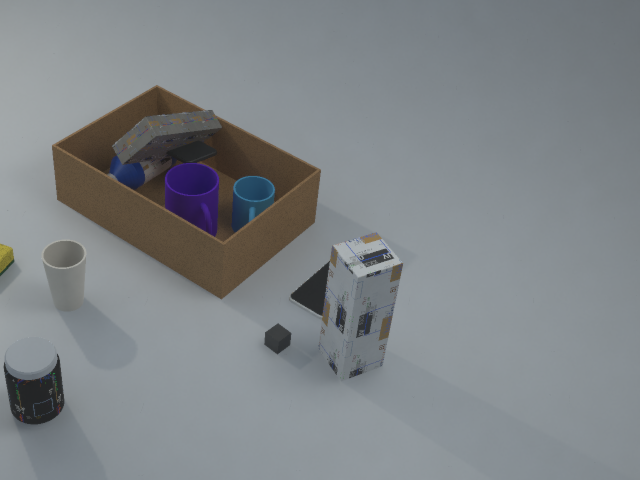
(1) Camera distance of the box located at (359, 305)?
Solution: Approximately 1.43m.
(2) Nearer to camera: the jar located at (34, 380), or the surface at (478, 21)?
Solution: The jar located at (34, 380) is in front.
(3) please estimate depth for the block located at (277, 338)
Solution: Close to 1.55m.
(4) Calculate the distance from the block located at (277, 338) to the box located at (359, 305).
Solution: Somewhere around 0.18m.
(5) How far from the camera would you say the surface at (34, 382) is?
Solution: The depth is 1.36m.
